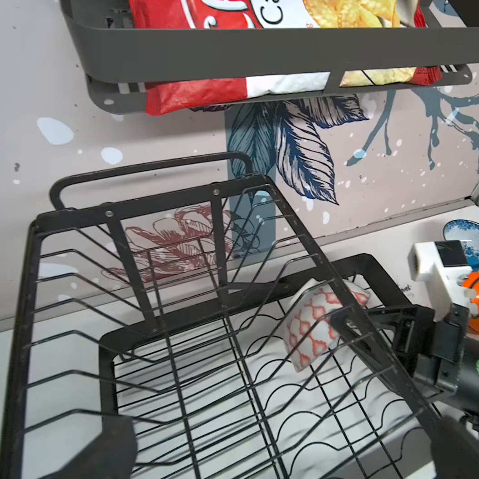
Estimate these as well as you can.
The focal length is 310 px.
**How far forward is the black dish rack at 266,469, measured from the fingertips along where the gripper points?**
14.1 centimetres.

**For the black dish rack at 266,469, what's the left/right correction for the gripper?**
1.6 centimetres left.

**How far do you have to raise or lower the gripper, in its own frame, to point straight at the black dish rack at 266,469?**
26.5 centimetres down.

